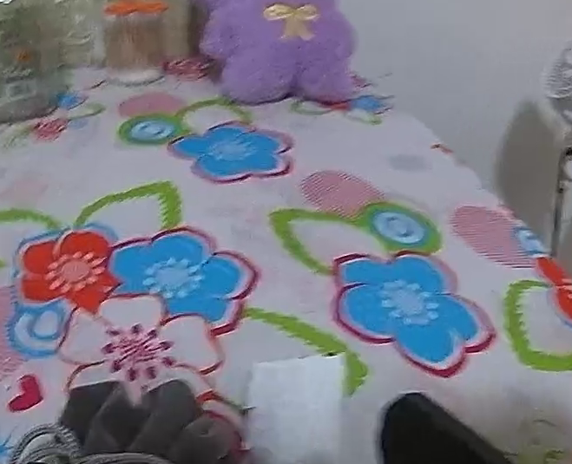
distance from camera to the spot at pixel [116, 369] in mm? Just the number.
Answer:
197
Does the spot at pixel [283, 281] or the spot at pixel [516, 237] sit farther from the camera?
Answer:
spot at pixel [516, 237]
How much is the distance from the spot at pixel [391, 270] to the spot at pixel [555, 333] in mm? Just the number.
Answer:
94
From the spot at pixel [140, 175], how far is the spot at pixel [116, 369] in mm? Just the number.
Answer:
160
